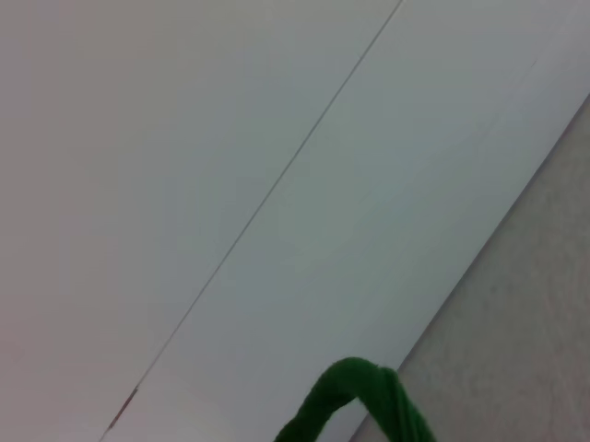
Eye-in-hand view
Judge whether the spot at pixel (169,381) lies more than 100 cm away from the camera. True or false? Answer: False
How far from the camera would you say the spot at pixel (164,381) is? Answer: 51.9 cm
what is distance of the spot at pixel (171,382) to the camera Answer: 52.8 cm
